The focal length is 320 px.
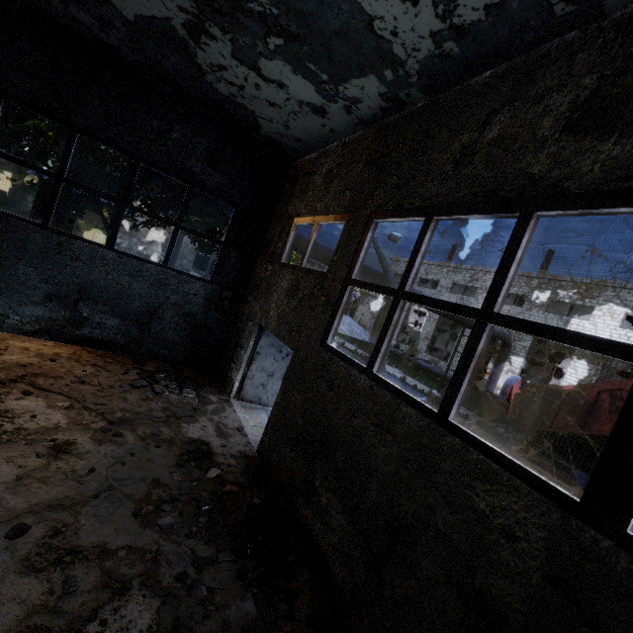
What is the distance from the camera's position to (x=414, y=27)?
3869 millimetres

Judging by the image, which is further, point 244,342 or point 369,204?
point 244,342

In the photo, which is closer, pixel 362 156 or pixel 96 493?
pixel 96 493

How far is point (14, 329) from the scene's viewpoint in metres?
7.54

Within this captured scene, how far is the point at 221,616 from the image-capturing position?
3.25 m

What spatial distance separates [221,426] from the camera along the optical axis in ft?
22.7

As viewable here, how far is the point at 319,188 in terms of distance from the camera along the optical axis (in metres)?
7.43

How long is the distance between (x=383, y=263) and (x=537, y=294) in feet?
61.6

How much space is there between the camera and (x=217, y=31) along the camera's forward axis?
5219mm

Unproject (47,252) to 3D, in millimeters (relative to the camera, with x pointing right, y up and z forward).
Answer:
(-6353, 1509, 7488)

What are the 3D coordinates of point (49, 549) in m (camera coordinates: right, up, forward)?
(-2.76, -2.41, 3.28)

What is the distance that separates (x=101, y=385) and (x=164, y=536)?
163 inches

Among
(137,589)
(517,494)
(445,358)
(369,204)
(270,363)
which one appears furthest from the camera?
(445,358)

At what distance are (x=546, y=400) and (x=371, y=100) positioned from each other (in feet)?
34.8

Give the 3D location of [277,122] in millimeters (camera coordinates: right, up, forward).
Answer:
(-924, 4598, 7488)

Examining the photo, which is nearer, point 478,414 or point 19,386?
point 19,386

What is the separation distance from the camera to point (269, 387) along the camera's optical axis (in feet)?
28.8

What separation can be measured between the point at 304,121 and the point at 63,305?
728cm

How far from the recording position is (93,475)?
439cm

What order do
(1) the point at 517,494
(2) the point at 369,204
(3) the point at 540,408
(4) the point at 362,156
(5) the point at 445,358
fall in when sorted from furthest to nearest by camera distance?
(5) the point at 445,358, (3) the point at 540,408, (4) the point at 362,156, (2) the point at 369,204, (1) the point at 517,494

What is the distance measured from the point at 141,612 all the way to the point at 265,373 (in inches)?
228

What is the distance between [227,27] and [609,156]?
5595 mm

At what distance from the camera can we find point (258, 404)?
8.77m
